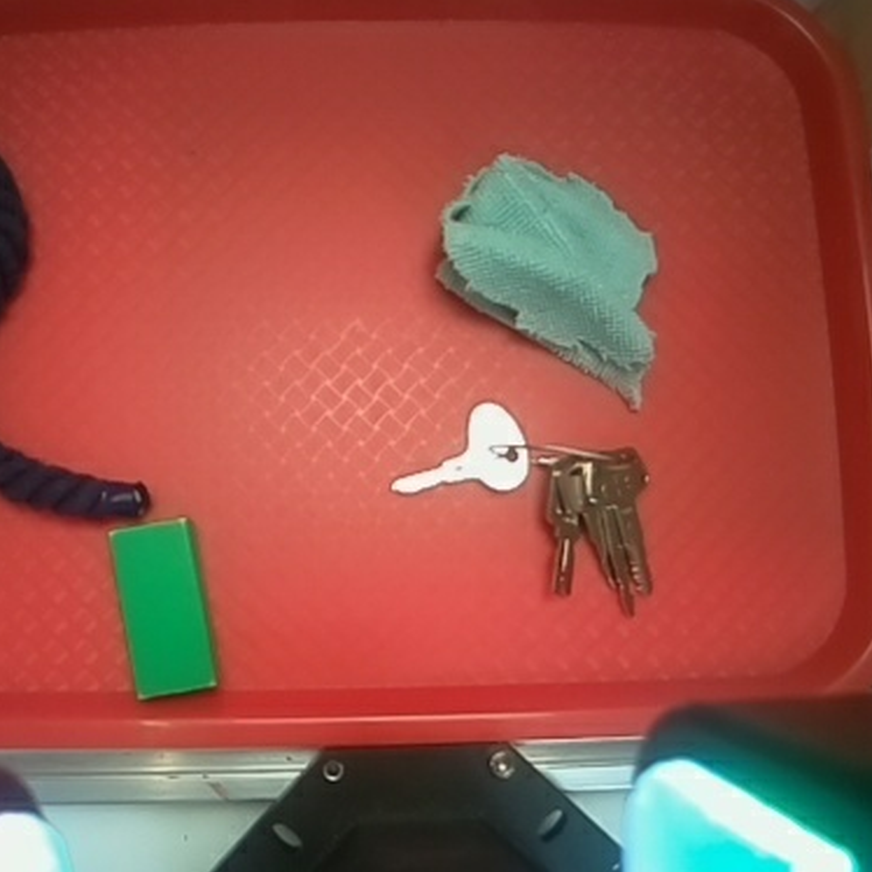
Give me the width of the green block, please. Roughly 2.9 centimetres
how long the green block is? Roughly 6.2 centimetres
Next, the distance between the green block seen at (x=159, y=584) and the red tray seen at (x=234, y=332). Roughly 10.1 centimetres
